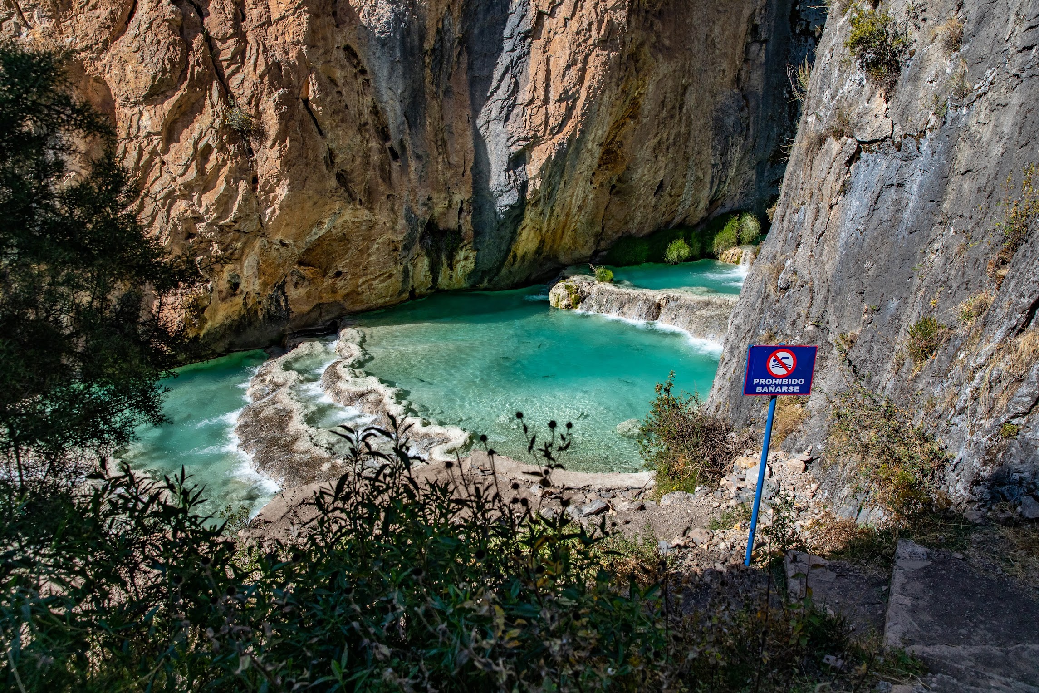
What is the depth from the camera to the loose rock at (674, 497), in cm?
605.3
